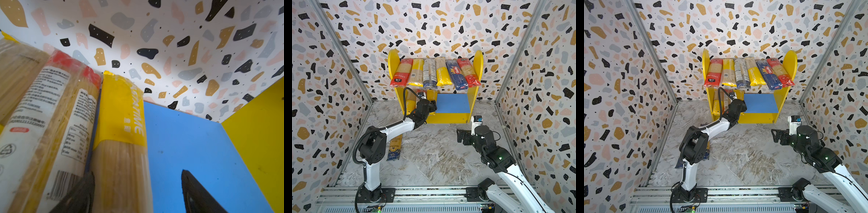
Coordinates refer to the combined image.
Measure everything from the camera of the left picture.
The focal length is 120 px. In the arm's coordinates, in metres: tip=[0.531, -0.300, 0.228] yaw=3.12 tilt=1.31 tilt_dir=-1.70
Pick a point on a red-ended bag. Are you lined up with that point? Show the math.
Red-ended bag: pixel (57, 111)
Where the gripper would land if lowered straight down: (125, 192)
Gap right in the image ~ -0.084 m
Gap up in the image ~ 0.065 m
Image right, in the arm's axes = (cos(yaw), sin(yaw)) = (cos(3.12), sin(3.12)) = (-1.000, 0.022)
Image up, in the arm's axes = (-sin(yaw), cos(yaw)) = (-0.022, -1.000)
Move = gap right * image right + gap up * image up = -0.084 * (-1.000, 0.022) + 0.065 * (-0.022, -1.000) = (0.083, -0.067) m
Goal = tip + move = (0.531, -0.300) + (0.083, -0.067) = (0.614, -0.367) m
Distance to move = sqrt(0.083**2 + (-0.067)**2) = 0.107 m
Lined up (within 0.02 m)? 0.107 >= 0.02, so no
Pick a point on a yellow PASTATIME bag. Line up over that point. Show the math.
Yellow PASTATIME bag: pixel (121, 145)
Where the gripper would land if lowered straight down: (125, 192)
Gap right in the image ~ -0.007 m
Gap up in the image ~ 0.044 m
Image right, in the arm's axes = (cos(yaw), sin(yaw)) = (cos(3.12), sin(3.12)) = (-1.000, 0.022)
Image up, in the arm's axes = (-sin(yaw), cos(yaw)) = (-0.022, -1.000)
Move = gap right * image right + gap up * image up = -0.007 * (-1.000, 0.022) + 0.044 * (-0.022, -1.000) = (0.006, -0.044) m
Goal = tip + move = (0.531, -0.300) + (0.006, -0.044) = (0.537, -0.344) m
Distance to move = sqrt(0.006**2 + (-0.044)**2) = 0.044 m
Lined up before the move (within 0.02 m)? 0.044 >= 0.02, so no
